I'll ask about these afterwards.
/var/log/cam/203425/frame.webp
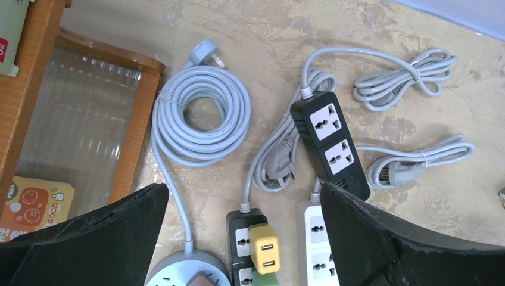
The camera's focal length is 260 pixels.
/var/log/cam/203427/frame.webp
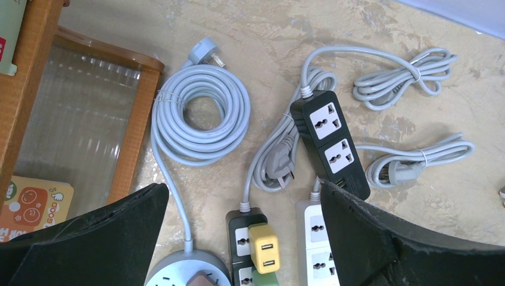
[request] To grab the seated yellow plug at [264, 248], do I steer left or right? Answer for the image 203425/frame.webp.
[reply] right
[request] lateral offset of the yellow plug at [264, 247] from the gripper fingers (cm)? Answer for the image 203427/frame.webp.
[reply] right 1.6
